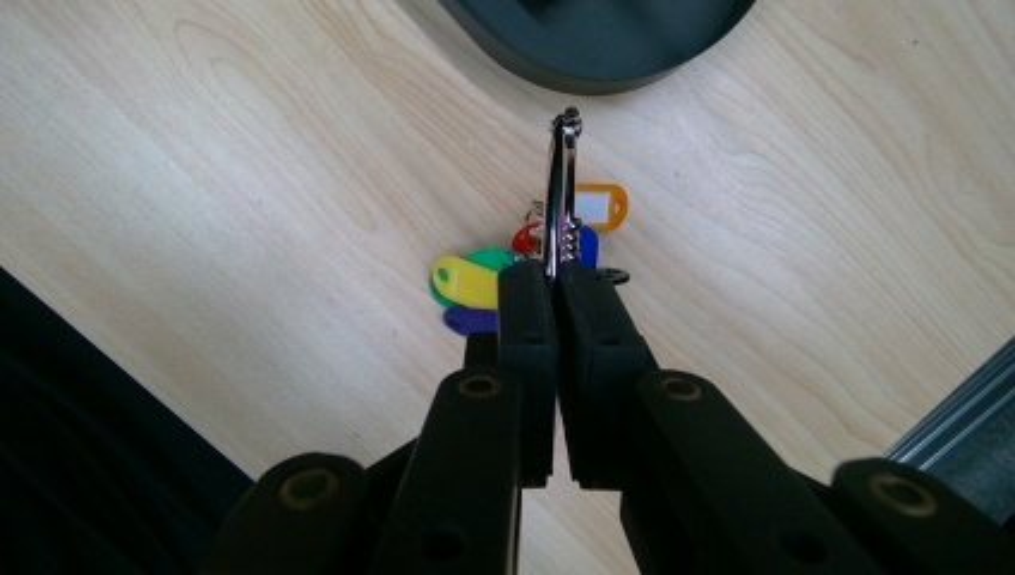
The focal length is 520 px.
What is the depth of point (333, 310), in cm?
25.1
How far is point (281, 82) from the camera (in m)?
0.23
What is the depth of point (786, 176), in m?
0.26
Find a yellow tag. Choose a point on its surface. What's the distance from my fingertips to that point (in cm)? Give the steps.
Where the fingertips would meet: at (547, 327), depth ≈ 11.2 cm
Yellow tag: at (463, 281), depth ≈ 23.7 cm
Ahead = object depth - fingertip depth = 23.7 - 11.2 = 12.5 cm
Right of the fingertips ≈ -2.8 cm
Down from the fingertips ≈ -1.2 cm
Distance = √(ahead² + right² + down²) = √(12.5² + (-2.8)² + (-1.2)²) = 12.9 cm
